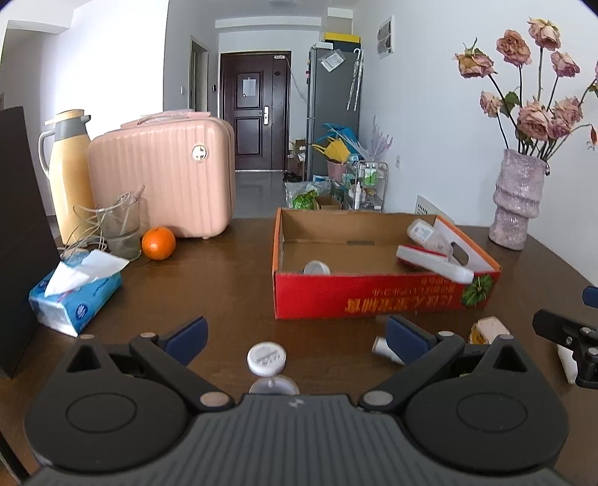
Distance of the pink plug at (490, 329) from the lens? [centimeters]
27.6 cm

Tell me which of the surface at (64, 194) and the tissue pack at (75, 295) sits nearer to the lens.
The tissue pack at (75, 295)

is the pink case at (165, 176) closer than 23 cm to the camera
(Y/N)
N

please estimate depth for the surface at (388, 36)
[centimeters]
164.9 cm

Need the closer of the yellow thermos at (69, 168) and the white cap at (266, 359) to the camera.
The white cap

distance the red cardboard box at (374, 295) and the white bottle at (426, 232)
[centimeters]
21.1 cm

